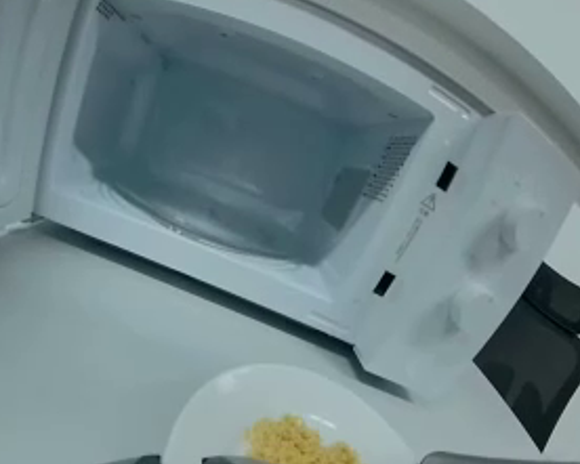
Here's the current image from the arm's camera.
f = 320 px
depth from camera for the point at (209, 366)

200 millimetres

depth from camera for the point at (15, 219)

204 millimetres

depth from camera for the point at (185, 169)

500 millimetres

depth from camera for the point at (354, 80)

264 millimetres

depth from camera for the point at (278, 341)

279 millimetres

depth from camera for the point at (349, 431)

146 millimetres

